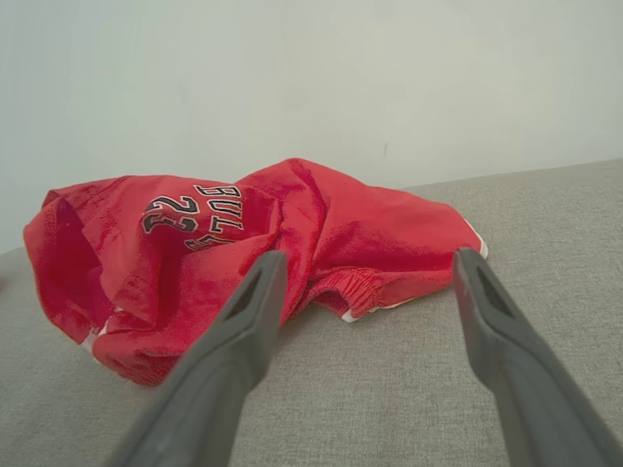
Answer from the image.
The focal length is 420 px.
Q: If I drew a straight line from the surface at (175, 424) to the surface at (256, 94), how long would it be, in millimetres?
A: 582 mm.
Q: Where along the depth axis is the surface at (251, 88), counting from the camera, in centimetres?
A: 60.2 cm.
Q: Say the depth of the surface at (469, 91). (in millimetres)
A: 511 mm.
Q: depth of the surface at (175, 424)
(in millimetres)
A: 67 mm.
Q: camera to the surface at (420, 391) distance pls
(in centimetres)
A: 20.0 cm.
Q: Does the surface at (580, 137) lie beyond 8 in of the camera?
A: Yes.
